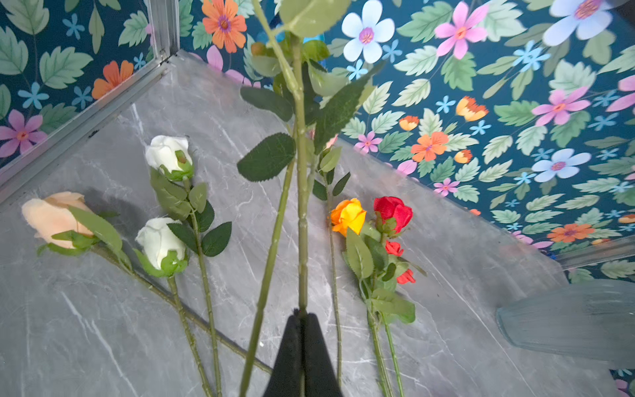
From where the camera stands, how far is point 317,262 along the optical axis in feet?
1.113

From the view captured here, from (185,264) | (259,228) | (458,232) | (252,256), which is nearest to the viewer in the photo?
(185,264)

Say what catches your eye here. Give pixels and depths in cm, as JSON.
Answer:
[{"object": "green rose stem", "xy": [301, 224], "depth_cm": 11.4}]

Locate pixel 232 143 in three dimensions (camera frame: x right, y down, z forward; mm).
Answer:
(-125, -94, 382)

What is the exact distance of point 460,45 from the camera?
368 mm

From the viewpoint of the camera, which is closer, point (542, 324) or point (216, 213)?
point (216, 213)

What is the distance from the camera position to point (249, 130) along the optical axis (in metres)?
0.411

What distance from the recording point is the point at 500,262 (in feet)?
1.755

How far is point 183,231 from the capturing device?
250 mm

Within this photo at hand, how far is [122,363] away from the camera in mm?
209

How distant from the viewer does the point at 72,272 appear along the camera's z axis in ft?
0.739

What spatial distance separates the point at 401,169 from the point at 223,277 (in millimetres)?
489

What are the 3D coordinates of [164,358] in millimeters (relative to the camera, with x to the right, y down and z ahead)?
(-142, 149, 222)

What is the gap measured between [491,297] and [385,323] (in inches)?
12.36

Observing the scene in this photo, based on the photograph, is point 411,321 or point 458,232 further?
point 458,232

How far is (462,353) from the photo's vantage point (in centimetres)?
36.9

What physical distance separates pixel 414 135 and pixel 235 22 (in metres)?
0.425

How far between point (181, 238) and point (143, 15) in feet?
1.347
